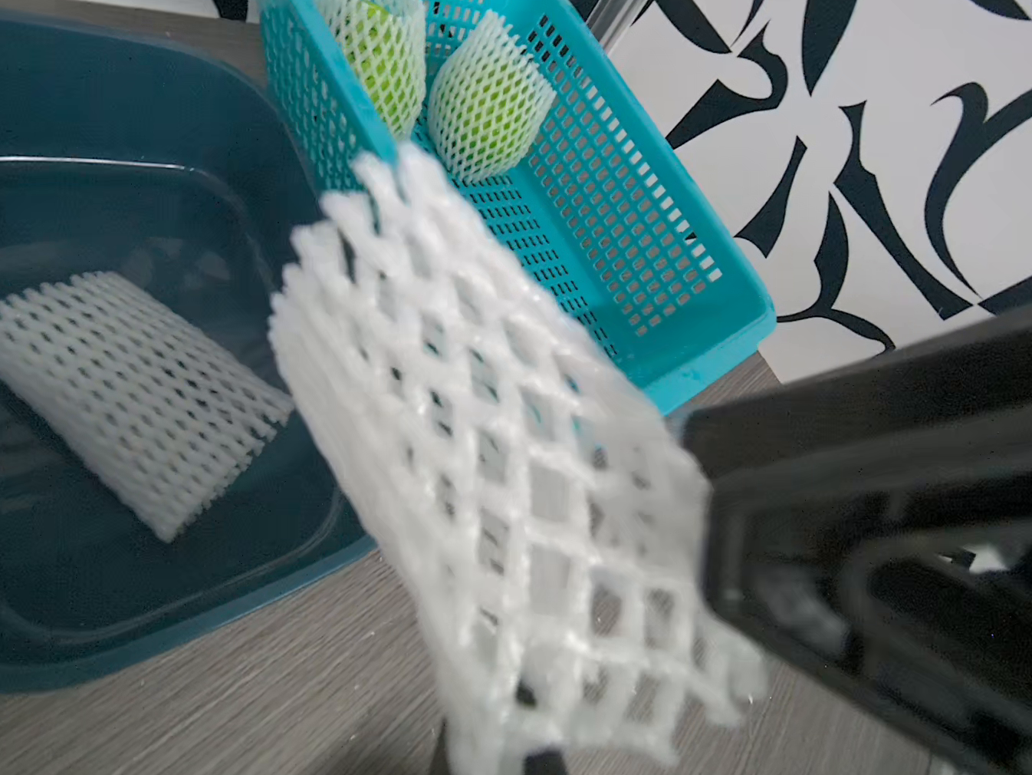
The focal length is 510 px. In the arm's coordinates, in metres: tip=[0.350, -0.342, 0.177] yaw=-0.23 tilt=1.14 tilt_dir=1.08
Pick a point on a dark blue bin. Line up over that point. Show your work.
Dark blue bin: pixel (20, 153)
Going straight down, the gripper lands at: (299, 734)
Error right in the image ~ -0.176 m
Error up in the image ~ 0.215 m
Image right, in the arm's axes = (cos(yaw), sin(yaw)) = (cos(-0.23), sin(-0.23)) = (0.974, -0.228)
Image up, in the arm's axes = (-sin(yaw), cos(yaw)) = (0.228, 0.974)
Move = error right * image right + error up * image up = -0.176 * (0.974, -0.228) + 0.215 * (0.228, 0.974) = (-0.122, 0.250) m
New position = tip + move = (0.350, -0.342) + (-0.122, 0.250) = (0.228, -0.092) m
Length of the move = sqrt((-0.122)**2 + 0.250**2) = 0.278 m
Lined up before moving (within 0.02 m)? 0.278 >= 0.02, so no
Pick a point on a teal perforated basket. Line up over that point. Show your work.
Teal perforated basket: pixel (607, 223)
Going straight down, the gripper lands at: (299, 734)
Error right in the image ~ 0.168 m
Error up in the image ~ 0.333 m
Image right, in the arm's axes = (cos(yaw), sin(yaw)) = (cos(-0.23), sin(-0.23)) = (0.974, -0.228)
Image up, in the arm's axes = (-sin(yaw), cos(yaw)) = (0.228, 0.974)
Move = error right * image right + error up * image up = 0.168 * (0.974, -0.228) + 0.333 * (0.228, 0.974) = (0.240, 0.286) m
New position = tip + move = (0.350, -0.342) + (0.240, 0.286) = (0.590, -0.056) m
Length of the move = sqrt(0.240**2 + 0.286**2) = 0.373 m
Lined up before moving (within 0.02 m)? 0.373 >= 0.02, so no
